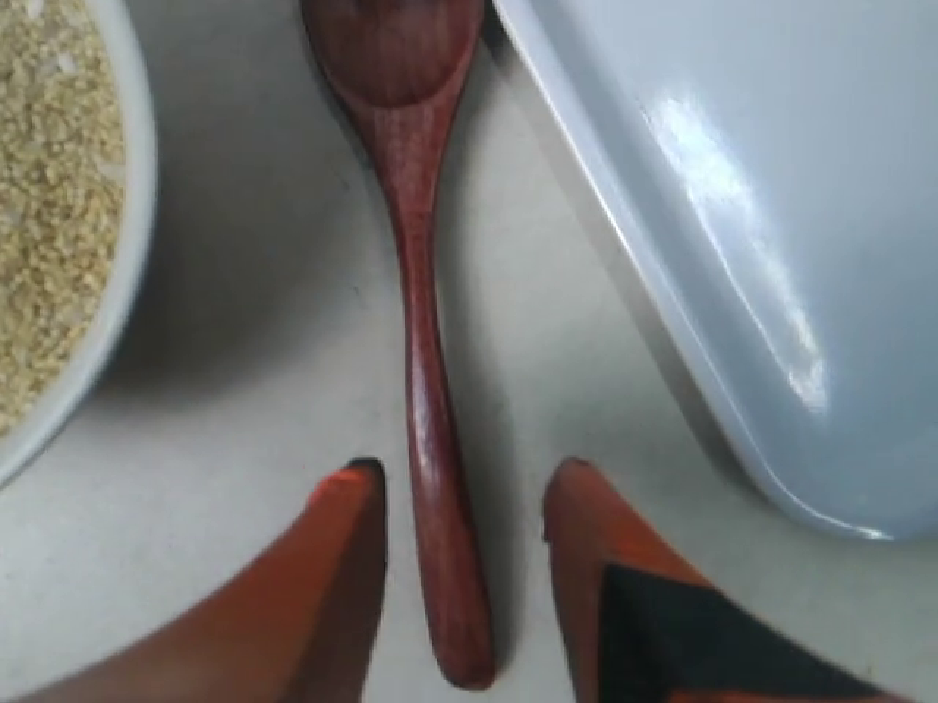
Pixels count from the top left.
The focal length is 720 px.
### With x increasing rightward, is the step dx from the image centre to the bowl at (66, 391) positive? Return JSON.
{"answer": "no"}

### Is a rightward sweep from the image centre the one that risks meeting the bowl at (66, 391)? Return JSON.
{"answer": "no"}

